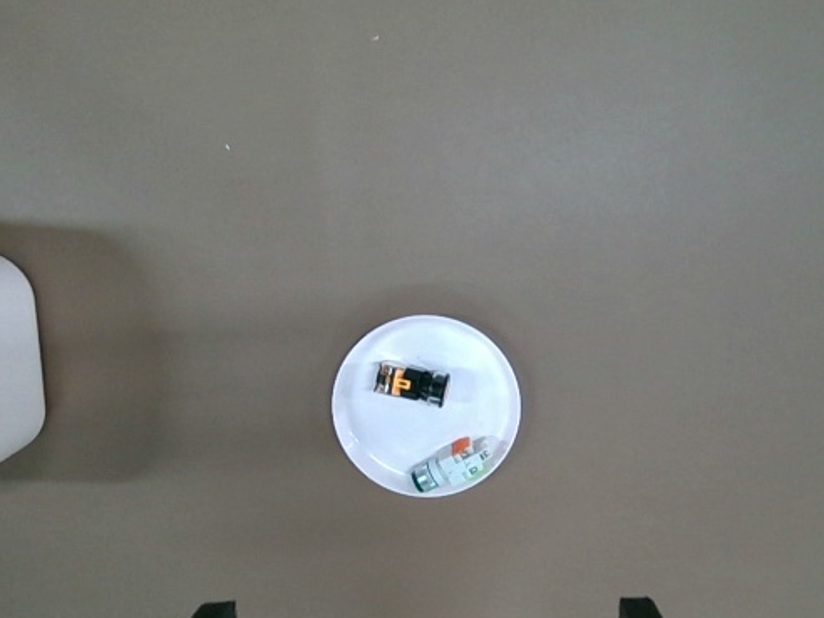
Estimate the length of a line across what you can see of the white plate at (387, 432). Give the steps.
Physical span ~ 18.3 cm
Opposite edges: (362, 471), (491, 341)
Apparent span = sqrt((491 - 362)**2 + (471 - 341)**2) = 183 px
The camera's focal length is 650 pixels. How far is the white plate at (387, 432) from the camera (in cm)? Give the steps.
Distance = focal length * physical span / apparent span = 650 * 18.3 / 183 = 65.0 cm
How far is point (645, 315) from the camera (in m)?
0.633
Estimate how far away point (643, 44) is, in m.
0.579
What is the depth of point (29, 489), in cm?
66.7
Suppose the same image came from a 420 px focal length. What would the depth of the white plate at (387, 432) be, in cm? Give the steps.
Distance = focal length * physical span / apparent span = 420 * 18.3 / 183 = 42.0 cm
